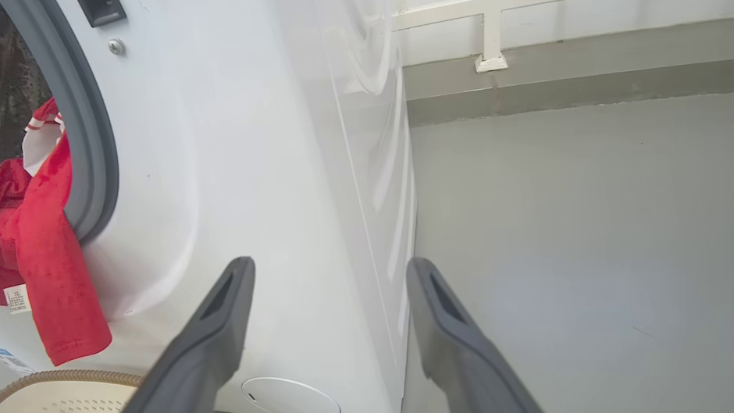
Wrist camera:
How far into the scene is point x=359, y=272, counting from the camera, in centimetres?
25.4

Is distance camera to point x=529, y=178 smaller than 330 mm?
No

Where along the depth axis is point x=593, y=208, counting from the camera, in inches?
24.7

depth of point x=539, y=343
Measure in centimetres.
47.9

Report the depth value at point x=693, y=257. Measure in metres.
0.532

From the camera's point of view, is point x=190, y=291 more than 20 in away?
No

